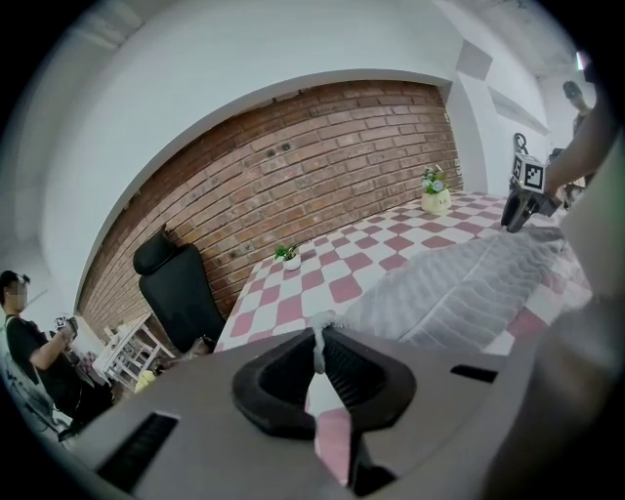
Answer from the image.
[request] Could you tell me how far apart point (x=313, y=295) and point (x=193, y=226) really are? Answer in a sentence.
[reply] Point (x=313, y=295) and point (x=193, y=226) are 72.4 centimetres apart.
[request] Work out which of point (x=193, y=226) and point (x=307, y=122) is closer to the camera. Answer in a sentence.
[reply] Comparing point (x=193, y=226) and point (x=307, y=122), the smaller distance from the camera belongs to point (x=307, y=122).
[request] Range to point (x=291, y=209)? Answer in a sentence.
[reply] The distance from the camera to point (x=291, y=209) is 66.9 centimetres.
